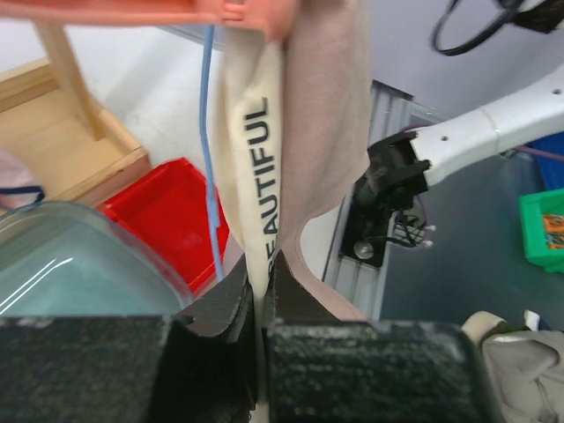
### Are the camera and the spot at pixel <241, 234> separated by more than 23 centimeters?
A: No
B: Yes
A

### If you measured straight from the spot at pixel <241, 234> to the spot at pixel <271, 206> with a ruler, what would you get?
1.5 centimeters

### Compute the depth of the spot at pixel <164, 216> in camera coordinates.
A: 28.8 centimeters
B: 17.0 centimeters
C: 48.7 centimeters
C

